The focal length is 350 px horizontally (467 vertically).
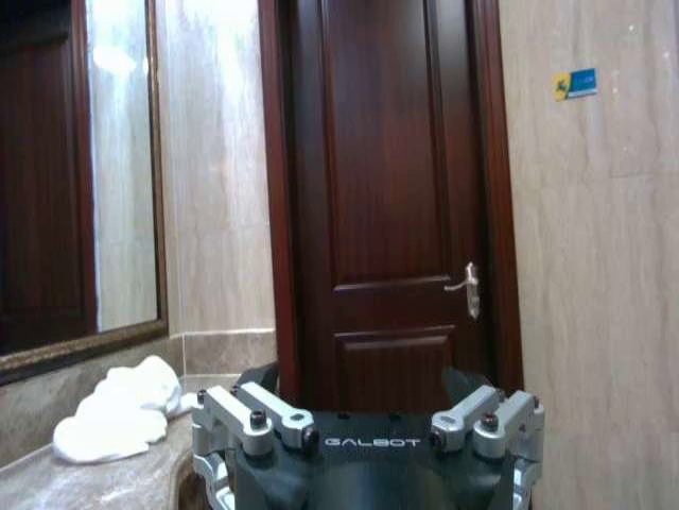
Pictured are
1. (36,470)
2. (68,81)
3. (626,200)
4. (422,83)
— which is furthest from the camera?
(68,81)

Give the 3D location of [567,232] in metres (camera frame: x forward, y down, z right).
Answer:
(1.092, -0.056, 0.700)

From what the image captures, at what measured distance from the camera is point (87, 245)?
1335 millimetres

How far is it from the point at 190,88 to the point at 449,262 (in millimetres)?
1090

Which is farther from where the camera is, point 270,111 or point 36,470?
point 270,111

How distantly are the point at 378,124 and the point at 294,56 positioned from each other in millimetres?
393

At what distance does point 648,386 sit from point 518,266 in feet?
1.49

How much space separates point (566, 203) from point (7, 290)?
7.167ft

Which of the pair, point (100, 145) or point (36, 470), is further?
point (100, 145)

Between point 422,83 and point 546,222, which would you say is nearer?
point 546,222

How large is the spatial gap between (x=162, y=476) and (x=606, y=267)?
1.26m

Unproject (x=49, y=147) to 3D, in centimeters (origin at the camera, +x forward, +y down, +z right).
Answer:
(146.7, -34.5, -125.5)

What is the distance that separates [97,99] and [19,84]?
45.1cm

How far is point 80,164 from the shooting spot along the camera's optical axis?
1.35 m

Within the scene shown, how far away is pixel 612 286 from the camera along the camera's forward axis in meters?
1.07

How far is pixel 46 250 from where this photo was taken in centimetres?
145.6

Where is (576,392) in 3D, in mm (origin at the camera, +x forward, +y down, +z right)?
(1078, 319, 723)

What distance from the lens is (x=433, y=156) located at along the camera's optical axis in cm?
126.0

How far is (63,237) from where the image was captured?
1.45m

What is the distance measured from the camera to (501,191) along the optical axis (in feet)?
3.64

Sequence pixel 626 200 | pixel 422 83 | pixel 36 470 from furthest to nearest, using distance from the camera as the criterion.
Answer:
pixel 422 83
pixel 626 200
pixel 36 470

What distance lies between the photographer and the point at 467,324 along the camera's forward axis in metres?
1.23

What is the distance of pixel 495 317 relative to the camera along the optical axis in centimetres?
113.9
